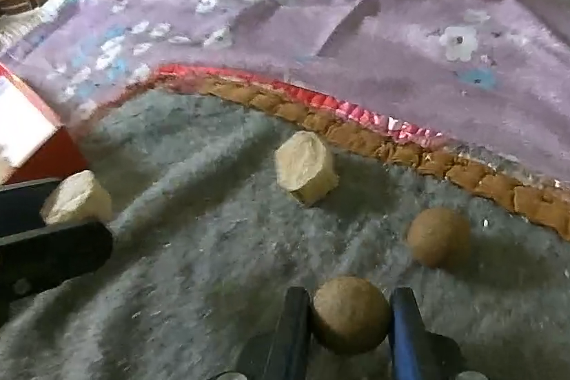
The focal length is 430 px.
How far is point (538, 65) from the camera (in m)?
0.20
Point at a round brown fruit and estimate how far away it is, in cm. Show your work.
Position in the image: (349, 313)
Opposite edges: (311, 316), (391, 316)
Size in the image = 391 - 311 = 80 px
True size ≈ 2.1 cm
Depth = focal length × true size / size in the image = 430 × 2.1 / 80 = 11.3 cm
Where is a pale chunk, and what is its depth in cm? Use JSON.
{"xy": [79, 198], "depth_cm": 12.3}
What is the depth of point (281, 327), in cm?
9.7
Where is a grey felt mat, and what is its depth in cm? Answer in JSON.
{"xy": [200, 291], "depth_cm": 15.2}
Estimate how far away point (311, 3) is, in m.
0.29
